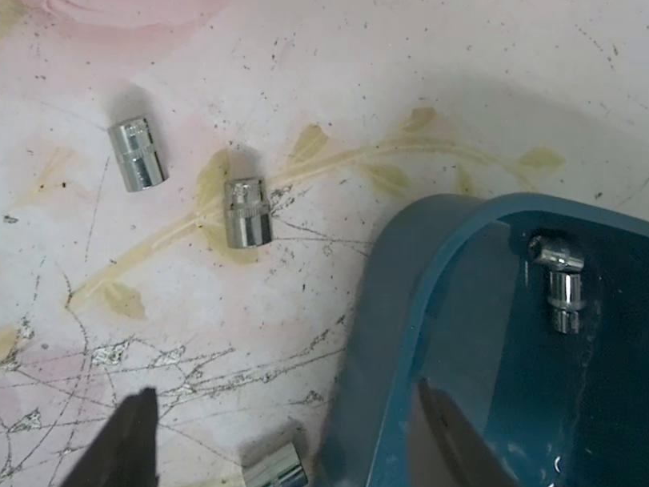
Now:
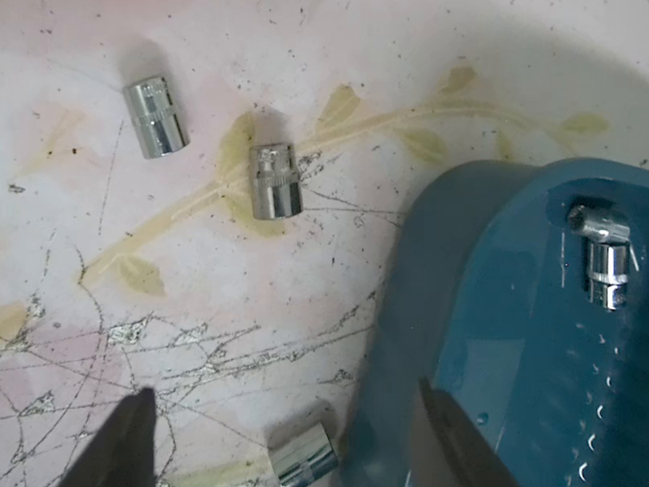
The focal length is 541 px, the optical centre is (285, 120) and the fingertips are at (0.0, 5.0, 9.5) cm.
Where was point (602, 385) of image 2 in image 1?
[564, 408]
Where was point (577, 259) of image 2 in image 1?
[538, 286]
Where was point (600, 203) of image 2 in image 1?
[558, 233]
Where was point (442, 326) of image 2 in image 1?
[406, 349]
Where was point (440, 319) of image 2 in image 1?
[404, 343]
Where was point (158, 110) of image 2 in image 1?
[139, 148]
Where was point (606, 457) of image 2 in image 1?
[571, 478]
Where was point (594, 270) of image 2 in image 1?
[554, 297]
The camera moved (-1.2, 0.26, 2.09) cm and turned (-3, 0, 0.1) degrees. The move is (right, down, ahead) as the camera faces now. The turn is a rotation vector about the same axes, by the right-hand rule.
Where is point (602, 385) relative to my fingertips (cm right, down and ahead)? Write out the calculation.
Match in image 1: (564, 408)
Lens distortion: small
Corrected for the turn = (564, 408) rotated by (3, 0, -0.1) degrees = (557, 372)
Disparity in x = 557 − 602 = -45 px
Pixels from centre = 557 − 285 = 272 px
Depth = (focal length × move right − pixels from centre × move ahead) / disparity = (541 × (-1.2) − 272 × 2.09) / (-45) = (-649.2 − 568.48) / (-45) = -1217.68 / (-45) = 27.1 cm
Right of the camera ≈ 15.9 cm
Down from the camera ≈ 12.5 cm
From the fingertips = (right, down, depth) − fingertips = (15.9, 12.5, 27.1) − (0.0, 5.0, 9.5) = (15.9, 7.5, 17.6) cm
Between the fingers? no
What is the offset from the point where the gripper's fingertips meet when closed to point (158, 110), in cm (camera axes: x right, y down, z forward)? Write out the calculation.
Match in image 1: (139, 148)
Lens distortion: small
Corrected for the turn = (139, 148) rotated by (3, 0, -0.1) degrees = (139, 120)
Disparity in x = 139 − 158 = -19 px
Pixels from centre = 139 − 285 = -146 px
Depth = (focal length × move right − pixels from centre × move ahead) / disparity = (541 × (-1.2) − (-146) × 2.09) / (-19) = (-649.2 − (-305.14)) / (-19) = -344.06 / (-19) = 18.1 cm
Right of the camera = (x − centre x) × depth / focal length = (158 − 285) × 18.1 / 541 = -4.2 cm
Down from the camera = (y − centre y) × depth / focal length = (110 − 120) × 18.1 / 541 = -0.3 cm
From the fingertips = (right, down, depth) − fingertips = (-4.2, -0.3, 18.1) − (0.0, 5.0, 9.5) = (-4.2, -5.3, 8.6) cm
Between the fingers? no
